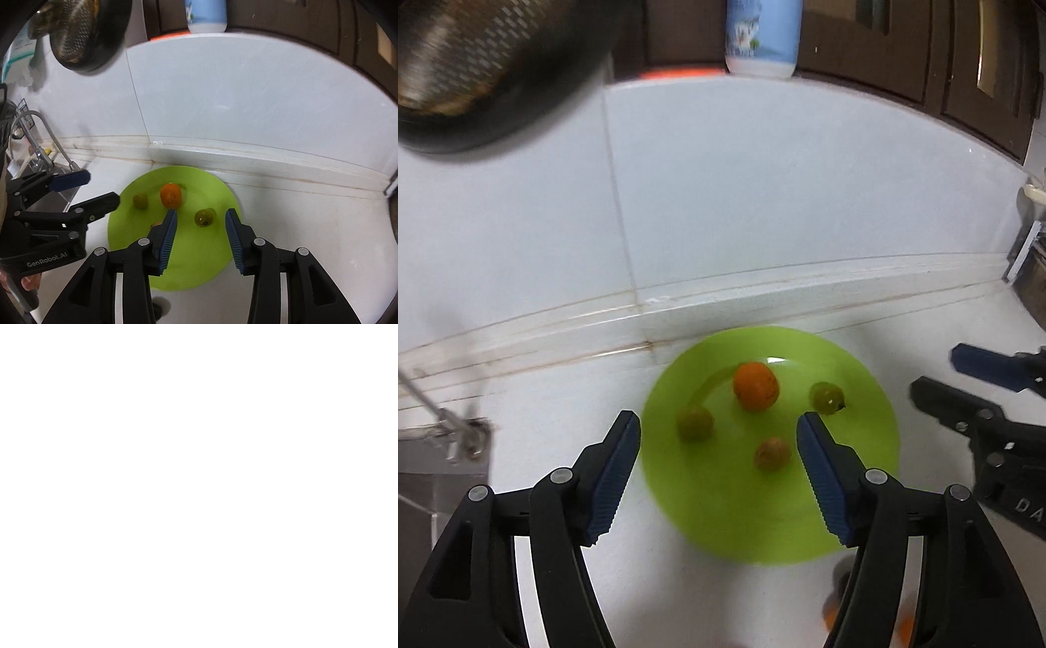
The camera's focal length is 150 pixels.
Give me the depth of the orange fruit near (170, 195). Reply in plain English.
=> The range from the camera to the orange fruit near (170, 195) is 9.1 in.
Work out how far the lime green plate near (214, 252) is from the camera's viewpoint. Reply in plain English.
=> Looking through the camera, the lime green plate near (214, 252) is about 7.6 in away.
The spot at pixel (160, 277) — depth? Reply in plain English.
=> From the viewpoint of this photo, the spot at pixel (160, 277) is 6.6 in away.
I want to know how far the spot at pixel (202, 271) is from the camera. Reply in plain English.
=> Seen from the camera, the spot at pixel (202, 271) lies at a depth of 6.8 in.
Depth estimate for the spot at pixel (310, 237), please. Reply in plain English.
=> The depth of the spot at pixel (310, 237) is 7.7 in.
I need to know which of the spot at pixel (246, 93) and the spot at pixel (194, 196) is farther from the camera. Reply in plain English.
=> Looking at the spot at pixel (246, 93) and the spot at pixel (194, 196), the one further back is the spot at pixel (194, 196).
Work out how far the spot at pixel (73, 175) is from the camera's viewpoint. Reply in plain English.
=> The spot at pixel (73, 175) sits 5.2 in from the camera.
Judge whether the spot at pixel (112, 79) lies more than 4.1 in away from the camera.
=> yep
